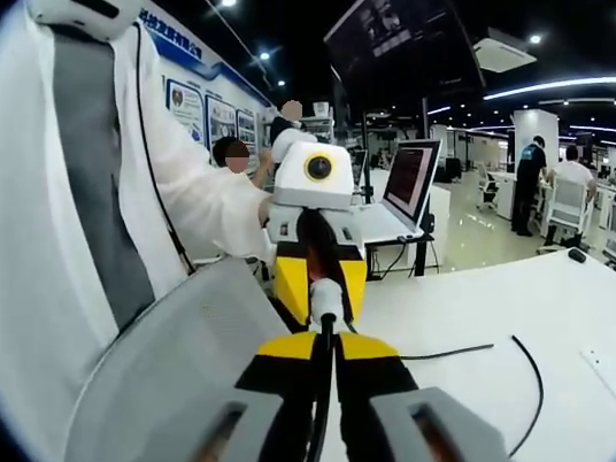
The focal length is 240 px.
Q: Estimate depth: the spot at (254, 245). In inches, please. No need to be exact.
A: It's 13 in away.
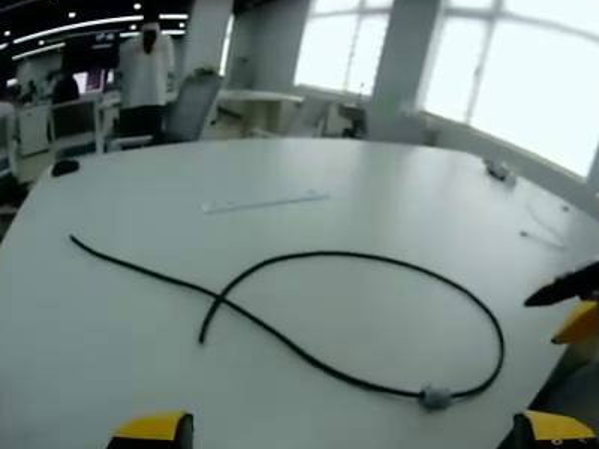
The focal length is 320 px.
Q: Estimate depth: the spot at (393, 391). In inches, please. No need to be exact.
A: It's 10 in away.
